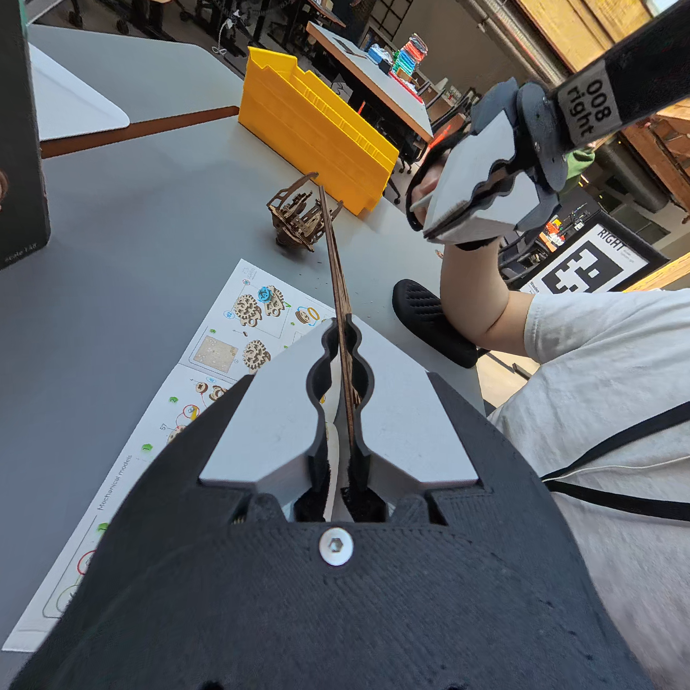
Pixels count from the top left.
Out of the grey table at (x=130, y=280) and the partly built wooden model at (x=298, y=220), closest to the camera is the grey table.
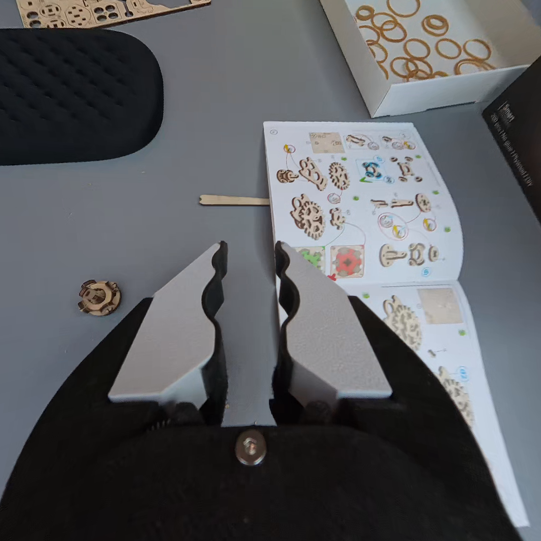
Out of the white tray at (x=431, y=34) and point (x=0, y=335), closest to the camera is point (x=0, y=335).
